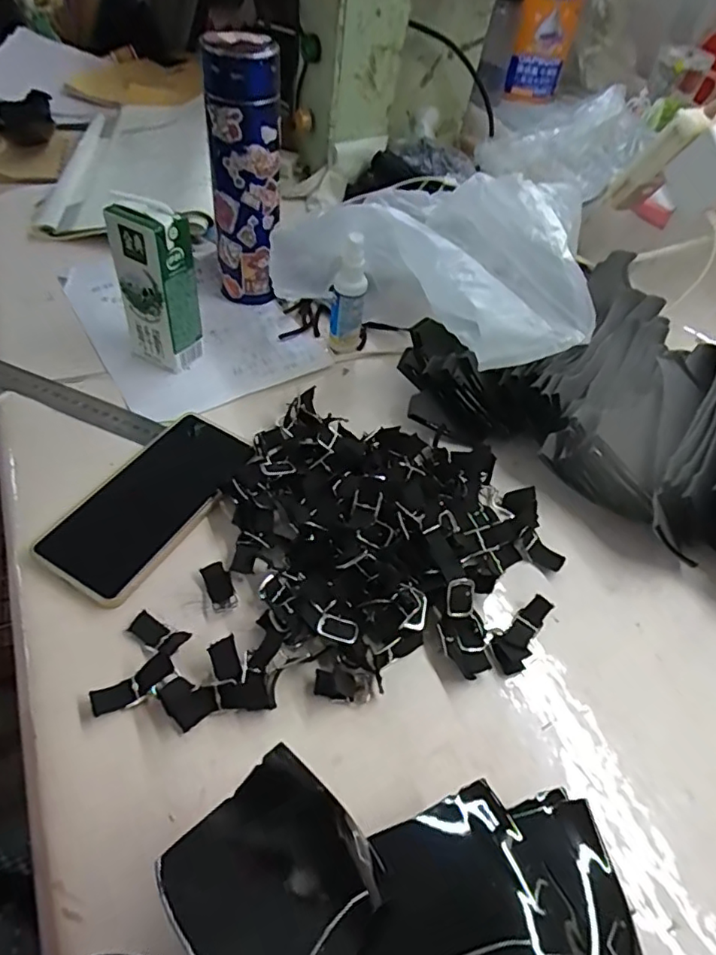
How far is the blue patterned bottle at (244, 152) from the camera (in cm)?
53.0
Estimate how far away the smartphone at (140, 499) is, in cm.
42.0
